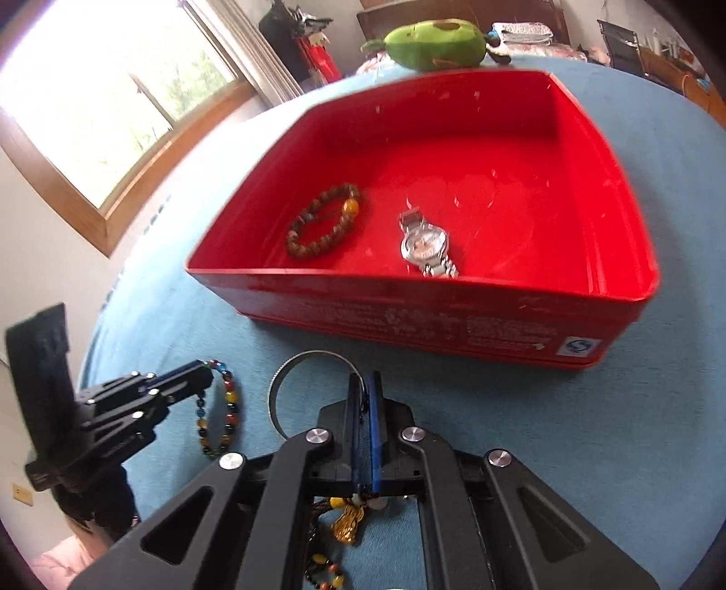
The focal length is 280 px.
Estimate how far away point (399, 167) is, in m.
0.230
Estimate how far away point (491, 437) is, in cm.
11.1
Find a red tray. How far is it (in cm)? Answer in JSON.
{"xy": [500, 158], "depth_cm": 19.0}
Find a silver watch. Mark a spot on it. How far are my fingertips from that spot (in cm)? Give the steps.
Where the fingertips would meet: at (365, 386), depth ≈ 12.9 cm
Silver watch: at (424, 246), depth ≈ 16.7 cm
Forward = object depth - fingertip depth = 16.7 - 12.9 = 3.8 cm
Right of the fingertips ≈ 3.7 cm
Down from the fingertips ≈ -7.6 cm
Distance = √(forward² + right² + down²) = √(3.8² + 3.7² + (-7.6)²) = 9.3 cm
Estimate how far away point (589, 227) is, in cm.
12.5
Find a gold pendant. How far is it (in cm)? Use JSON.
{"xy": [346, 525], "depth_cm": 11.2}
